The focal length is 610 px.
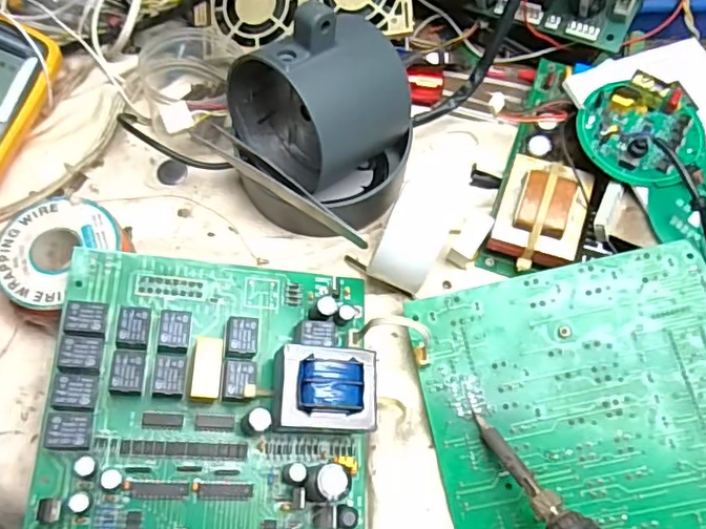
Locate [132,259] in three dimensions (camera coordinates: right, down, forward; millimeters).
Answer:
(-117, -3, 322)

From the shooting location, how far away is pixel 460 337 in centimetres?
33.4

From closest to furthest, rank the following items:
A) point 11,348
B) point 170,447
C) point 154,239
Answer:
point 170,447, point 11,348, point 154,239

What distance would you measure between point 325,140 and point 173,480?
0.602 feet

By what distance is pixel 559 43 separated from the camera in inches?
16.10

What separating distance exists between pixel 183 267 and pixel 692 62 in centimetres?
32.9

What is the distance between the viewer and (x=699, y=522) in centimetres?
29.6

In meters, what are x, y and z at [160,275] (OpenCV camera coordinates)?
(-0.103, 0.006, 0.324)

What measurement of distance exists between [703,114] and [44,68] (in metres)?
0.398

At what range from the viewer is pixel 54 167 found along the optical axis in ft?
1.269

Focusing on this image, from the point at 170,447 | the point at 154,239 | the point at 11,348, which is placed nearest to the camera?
the point at 170,447

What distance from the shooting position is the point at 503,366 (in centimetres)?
32.7

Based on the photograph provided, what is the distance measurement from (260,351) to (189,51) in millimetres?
224

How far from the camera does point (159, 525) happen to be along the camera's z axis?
0.285 metres

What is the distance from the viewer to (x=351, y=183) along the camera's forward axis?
1.213ft

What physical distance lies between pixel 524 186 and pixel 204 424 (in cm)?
22.2

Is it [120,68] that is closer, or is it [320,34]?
[320,34]

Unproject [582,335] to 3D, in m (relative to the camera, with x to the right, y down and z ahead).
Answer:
(0.121, 0.038, 0.326)

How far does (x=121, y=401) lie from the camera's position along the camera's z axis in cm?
29.8

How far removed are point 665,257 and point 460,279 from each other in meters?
0.111

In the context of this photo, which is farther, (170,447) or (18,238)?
(18,238)

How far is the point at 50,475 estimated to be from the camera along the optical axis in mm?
276
